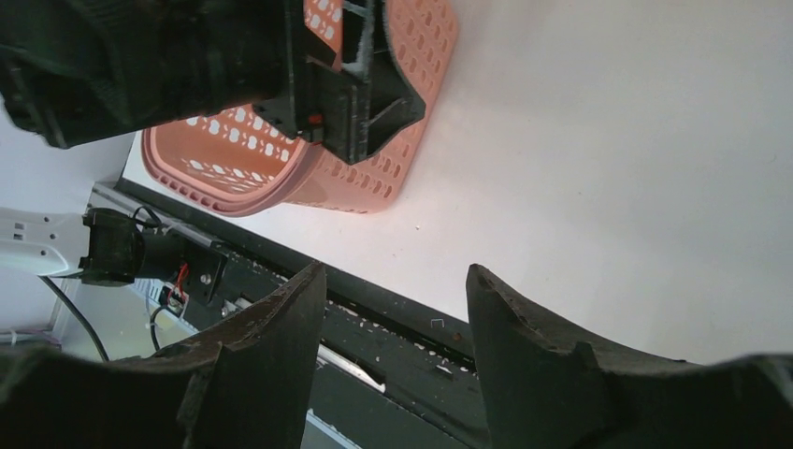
[INFO] the basket at 222,158 sideways correction (inches; count left as positive): 7.0
[INFO] the basket at 222,158 depth estimate (inches): 15.9
